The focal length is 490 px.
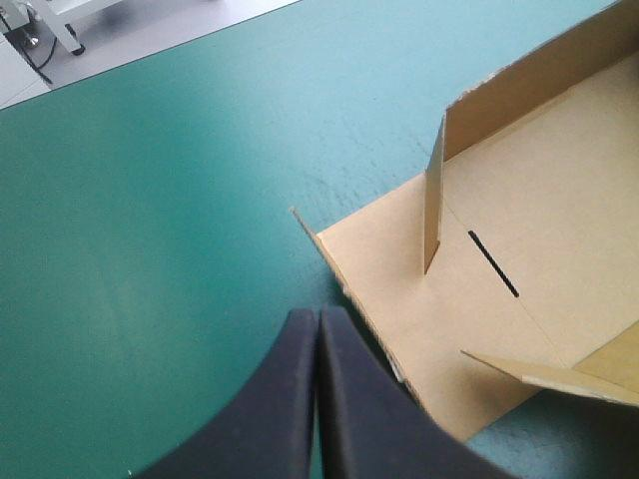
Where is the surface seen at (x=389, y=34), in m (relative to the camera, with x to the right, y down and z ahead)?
(0.082, -0.199, 0.547)

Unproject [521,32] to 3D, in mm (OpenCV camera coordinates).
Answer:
(216, -191, 521)

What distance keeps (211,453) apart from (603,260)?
1.266ft

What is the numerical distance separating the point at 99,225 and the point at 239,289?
164 millimetres

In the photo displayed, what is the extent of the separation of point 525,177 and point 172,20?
193.9 centimetres

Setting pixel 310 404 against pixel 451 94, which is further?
pixel 451 94

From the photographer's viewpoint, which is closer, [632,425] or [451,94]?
[632,425]

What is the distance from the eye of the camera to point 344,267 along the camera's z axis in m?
0.383

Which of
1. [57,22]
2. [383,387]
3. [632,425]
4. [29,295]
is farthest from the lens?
[57,22]

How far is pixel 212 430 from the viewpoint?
69mm

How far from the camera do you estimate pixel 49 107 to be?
1.880 feet

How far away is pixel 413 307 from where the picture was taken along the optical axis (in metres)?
0.370

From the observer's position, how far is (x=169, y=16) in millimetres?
2031

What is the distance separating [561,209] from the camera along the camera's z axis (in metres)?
0.388

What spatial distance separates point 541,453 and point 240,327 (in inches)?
9.36

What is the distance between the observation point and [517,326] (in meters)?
0.363

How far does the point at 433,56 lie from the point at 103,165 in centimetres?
36.5

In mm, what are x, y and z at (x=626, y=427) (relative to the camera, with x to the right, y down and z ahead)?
(211, 144, 337)

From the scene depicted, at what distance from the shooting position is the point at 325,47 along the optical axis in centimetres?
55.2

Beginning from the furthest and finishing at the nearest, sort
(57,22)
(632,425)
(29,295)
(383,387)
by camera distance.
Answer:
(57,22)
(29,295)
(632,425)
(383,387)

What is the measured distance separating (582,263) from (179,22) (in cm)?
196.9

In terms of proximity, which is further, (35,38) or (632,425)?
(35,38)

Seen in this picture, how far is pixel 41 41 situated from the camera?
2.081 meters
